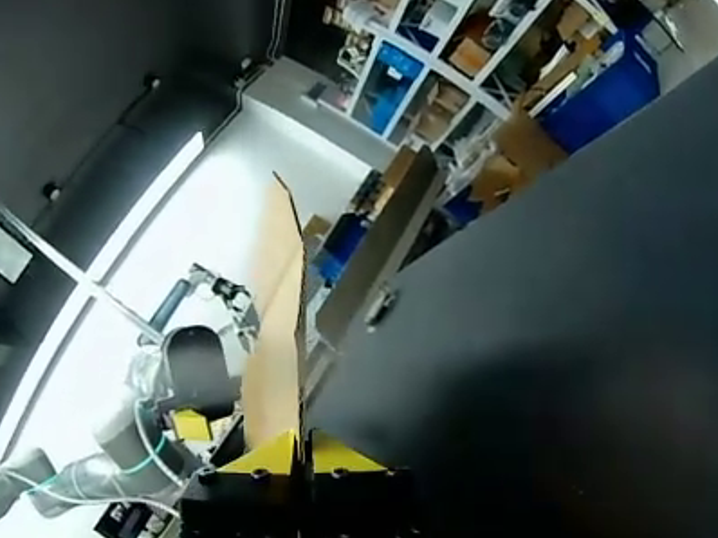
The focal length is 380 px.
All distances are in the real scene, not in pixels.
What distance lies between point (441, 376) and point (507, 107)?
8.935ft

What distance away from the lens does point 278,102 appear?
3588 mm

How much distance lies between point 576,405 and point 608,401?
2.3cm

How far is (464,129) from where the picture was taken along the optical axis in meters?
3.208

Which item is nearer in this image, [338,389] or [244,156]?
[338,389]

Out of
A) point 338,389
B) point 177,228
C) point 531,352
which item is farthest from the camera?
point 177,228

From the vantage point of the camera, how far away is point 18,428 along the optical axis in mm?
2396

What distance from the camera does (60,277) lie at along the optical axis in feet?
9.047

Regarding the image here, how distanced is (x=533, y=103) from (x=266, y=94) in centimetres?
264.2

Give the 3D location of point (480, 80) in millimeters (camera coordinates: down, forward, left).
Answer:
(-1337, 2379, -898)

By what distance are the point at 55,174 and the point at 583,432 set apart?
3.784m

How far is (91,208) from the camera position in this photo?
2.939 m

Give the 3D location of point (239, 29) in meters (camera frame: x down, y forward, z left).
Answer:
(-2.337, 3.014, 1.052)

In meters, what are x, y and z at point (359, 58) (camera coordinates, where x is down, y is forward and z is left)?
(-1.785, 2.889, -0.062)

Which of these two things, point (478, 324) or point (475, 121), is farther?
point (475, 121)

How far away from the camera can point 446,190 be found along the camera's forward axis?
3224 mm

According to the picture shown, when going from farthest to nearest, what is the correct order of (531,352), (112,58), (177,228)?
(177,228) → (112,58) → (531,352)

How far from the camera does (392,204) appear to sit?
208.8 cm

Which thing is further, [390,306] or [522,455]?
[390,306]

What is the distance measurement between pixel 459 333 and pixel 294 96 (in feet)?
12.554

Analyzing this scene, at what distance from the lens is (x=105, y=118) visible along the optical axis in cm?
277.9

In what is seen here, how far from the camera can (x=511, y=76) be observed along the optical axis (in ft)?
8.603

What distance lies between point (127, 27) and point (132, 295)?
7.996 ft
